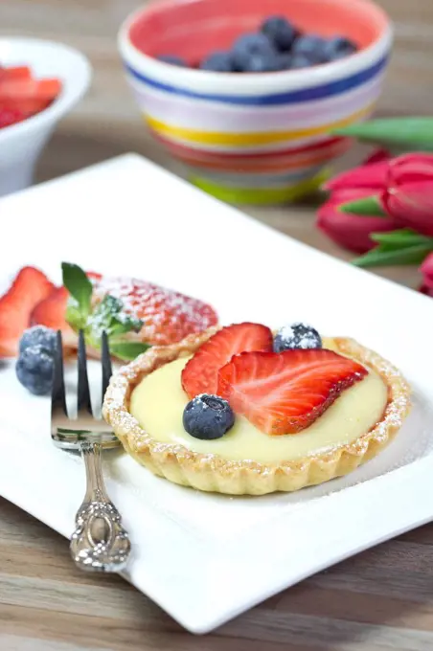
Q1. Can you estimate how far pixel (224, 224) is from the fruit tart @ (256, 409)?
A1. About 15cm.

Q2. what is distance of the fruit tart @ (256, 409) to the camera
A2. About 50cm.

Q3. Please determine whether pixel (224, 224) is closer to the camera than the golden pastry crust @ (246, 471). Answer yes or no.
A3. No.

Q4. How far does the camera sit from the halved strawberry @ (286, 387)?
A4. About 50cm.

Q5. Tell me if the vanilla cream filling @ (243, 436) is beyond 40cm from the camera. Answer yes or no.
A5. Yes.

